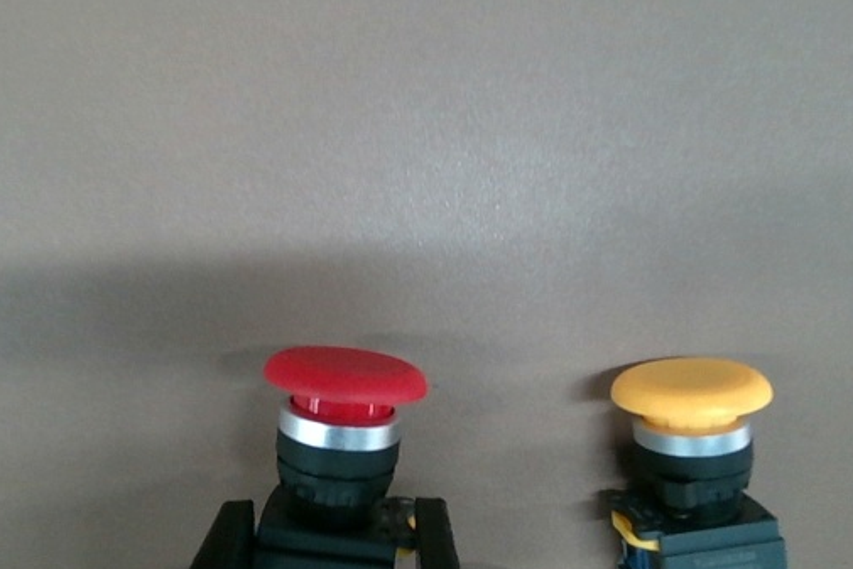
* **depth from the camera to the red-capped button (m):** 0.151
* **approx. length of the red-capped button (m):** 0.036
